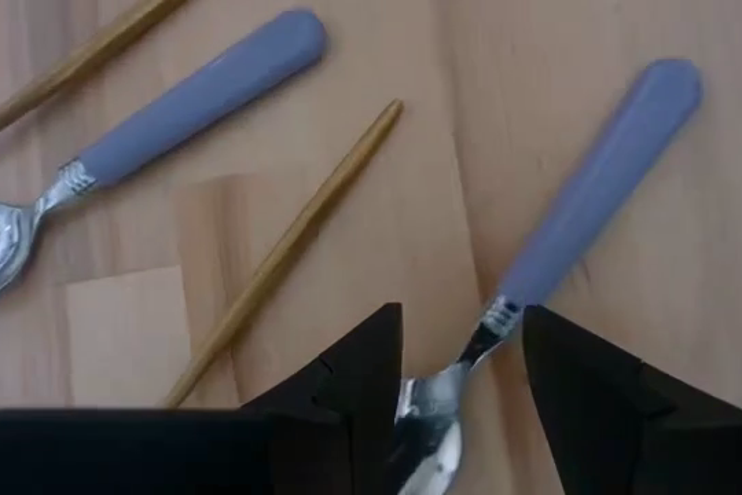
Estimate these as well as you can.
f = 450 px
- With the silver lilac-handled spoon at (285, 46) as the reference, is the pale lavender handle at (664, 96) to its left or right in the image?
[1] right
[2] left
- 1
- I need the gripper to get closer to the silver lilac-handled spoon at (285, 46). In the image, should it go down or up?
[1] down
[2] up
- 2
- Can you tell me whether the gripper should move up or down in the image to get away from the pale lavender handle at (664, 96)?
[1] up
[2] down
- 2
